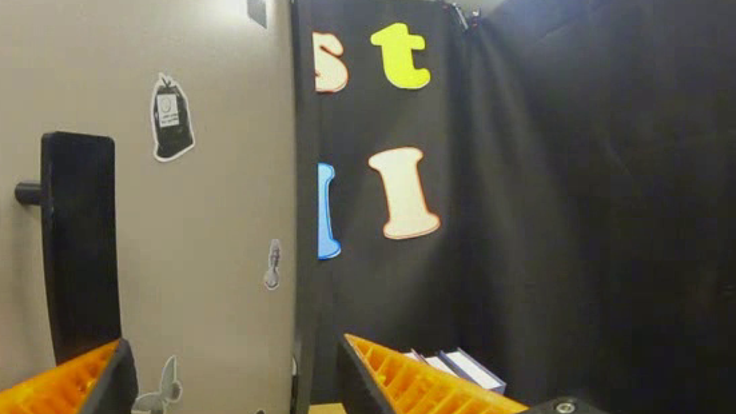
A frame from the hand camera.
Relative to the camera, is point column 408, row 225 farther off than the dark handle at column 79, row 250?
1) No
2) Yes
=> 2
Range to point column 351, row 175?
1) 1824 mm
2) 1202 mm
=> 2
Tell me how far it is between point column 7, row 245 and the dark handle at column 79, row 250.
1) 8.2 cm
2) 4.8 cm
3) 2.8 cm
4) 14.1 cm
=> 3
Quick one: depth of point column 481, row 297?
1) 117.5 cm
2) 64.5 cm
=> 1
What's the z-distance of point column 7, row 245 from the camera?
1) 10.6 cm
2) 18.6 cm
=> 1
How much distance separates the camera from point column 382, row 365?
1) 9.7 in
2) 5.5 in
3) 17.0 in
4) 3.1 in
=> 2
